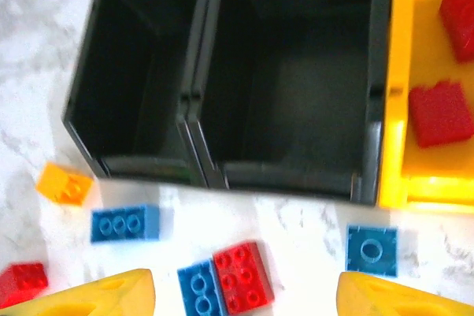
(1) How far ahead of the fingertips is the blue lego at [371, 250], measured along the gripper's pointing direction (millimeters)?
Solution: ~92 millimeters
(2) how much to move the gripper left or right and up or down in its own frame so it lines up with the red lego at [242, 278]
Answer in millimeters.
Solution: 2 millimeters to the left, 98 millimeters down
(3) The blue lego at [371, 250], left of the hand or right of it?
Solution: right
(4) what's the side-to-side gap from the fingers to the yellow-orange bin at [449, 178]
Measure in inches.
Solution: 4.5 inches to the right
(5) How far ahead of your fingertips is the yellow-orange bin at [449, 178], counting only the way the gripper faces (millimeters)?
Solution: ~84 millimeters
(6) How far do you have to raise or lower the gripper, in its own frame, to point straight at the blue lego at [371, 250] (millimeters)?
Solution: 63 millimeters down
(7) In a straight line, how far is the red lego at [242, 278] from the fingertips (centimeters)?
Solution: ~14.3 centimeters
